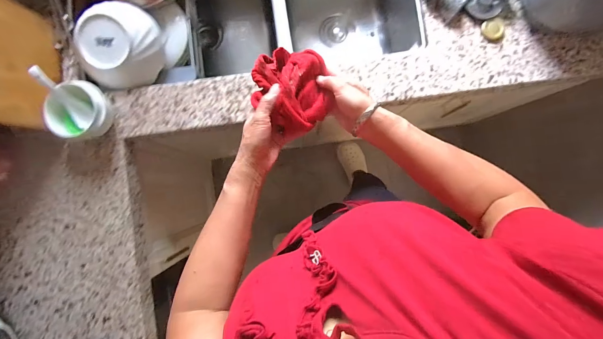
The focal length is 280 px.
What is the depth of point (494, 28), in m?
0.621
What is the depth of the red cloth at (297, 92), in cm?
44.0
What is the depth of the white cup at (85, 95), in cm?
57.1
